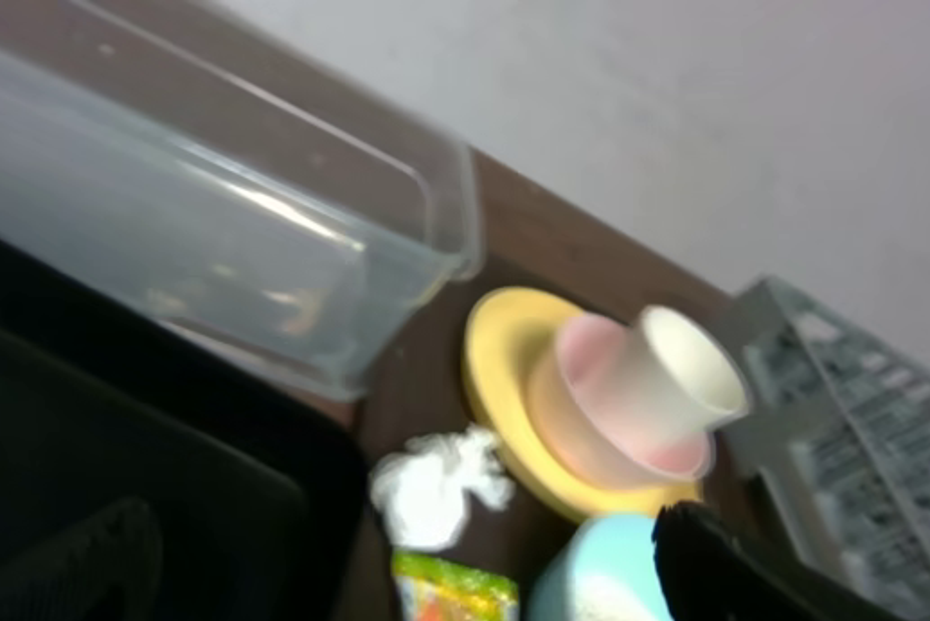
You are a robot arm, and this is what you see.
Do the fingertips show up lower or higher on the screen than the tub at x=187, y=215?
Lower.

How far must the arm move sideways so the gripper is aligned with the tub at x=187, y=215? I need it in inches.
Left by 3.5in.

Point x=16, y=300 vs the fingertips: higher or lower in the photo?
Higher.

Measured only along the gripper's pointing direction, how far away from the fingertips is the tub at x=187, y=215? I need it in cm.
About 16.4cm.

